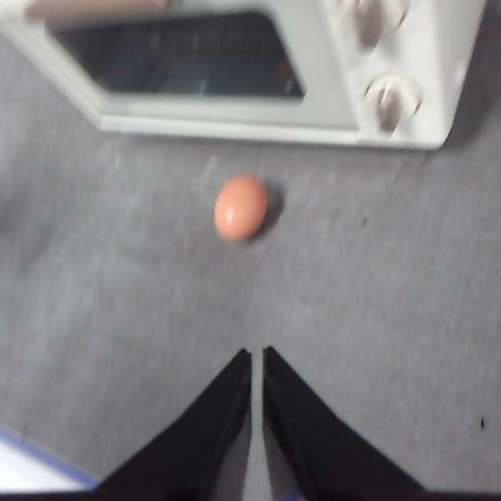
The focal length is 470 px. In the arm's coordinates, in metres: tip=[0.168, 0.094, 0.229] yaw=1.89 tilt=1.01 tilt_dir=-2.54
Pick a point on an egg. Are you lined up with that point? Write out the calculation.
Egg: pixel (240, 209)
Spot straight below the gripper: (394, 475)
Error right in the picture ~ -0.083 m
Error up in the picture ~ 0.194 m
Picture right, in the arm's axes = (cos(yaw), sin(yaw)) = (cos(1.89), sin(1.89)) = (-0.314, 0.949)
Picture up, in the arm's axes = (-sin(yaw), cos(yaw)) = (-0.949, -0.314)
Move = error right * picture right + error up * picture up = -0.083 * (-0.314, 0.949) + 0.194 * (-0.949, -0.314) = (-0.158, -0.140) m
New position = tip + move = (0.168, 0.094) + (-0.158, -0.140) = (0.010, -0.046) m
Distance to move = sqrt((-0.158)**2 + (-0.140)**2) = 0.211 m
Lined up (within 0.02 m)? 0.211 >= 0.02, so no
